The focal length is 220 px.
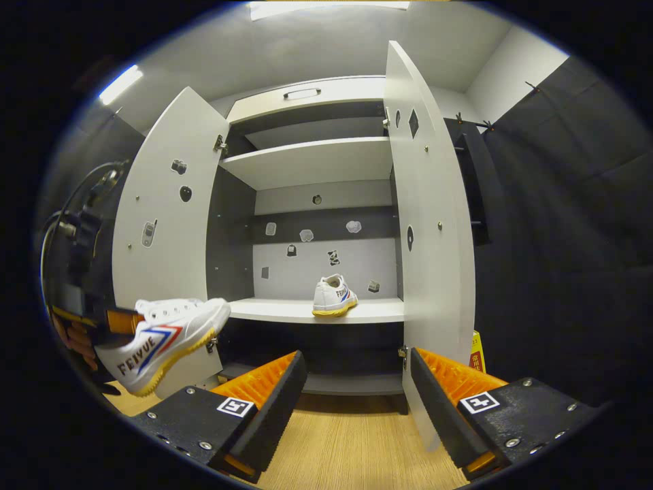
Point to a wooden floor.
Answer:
(340,449)

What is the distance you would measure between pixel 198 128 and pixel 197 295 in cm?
47.6

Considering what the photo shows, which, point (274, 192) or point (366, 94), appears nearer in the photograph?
point (366, 94)

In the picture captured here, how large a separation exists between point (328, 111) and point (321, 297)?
22.53 inches

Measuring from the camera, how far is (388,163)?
58.8 cm

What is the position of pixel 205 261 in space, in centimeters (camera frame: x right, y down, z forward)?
(-31.8, 4.6, 50.3)

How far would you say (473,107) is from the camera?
1315 mm

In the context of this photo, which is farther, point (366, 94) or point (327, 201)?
point (327, 201)

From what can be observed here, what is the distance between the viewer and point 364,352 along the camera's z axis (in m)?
0.572

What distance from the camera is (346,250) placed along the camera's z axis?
0.714m

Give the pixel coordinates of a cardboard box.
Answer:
[477,341]

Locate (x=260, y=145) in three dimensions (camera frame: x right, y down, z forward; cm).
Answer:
(-26.1, -42.0, 72.0)

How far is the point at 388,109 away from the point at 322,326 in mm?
725

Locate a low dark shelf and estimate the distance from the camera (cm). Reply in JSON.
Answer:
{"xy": [326, 381], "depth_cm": 41.0}

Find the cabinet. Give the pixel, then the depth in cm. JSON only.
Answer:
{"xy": [313, 156], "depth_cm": 55.9}

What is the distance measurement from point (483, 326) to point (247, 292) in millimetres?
944

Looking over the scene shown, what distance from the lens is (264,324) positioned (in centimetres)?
69.4

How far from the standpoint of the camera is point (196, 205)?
18.29 inches

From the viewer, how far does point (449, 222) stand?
161 mm

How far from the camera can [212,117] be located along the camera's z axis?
45.7cm
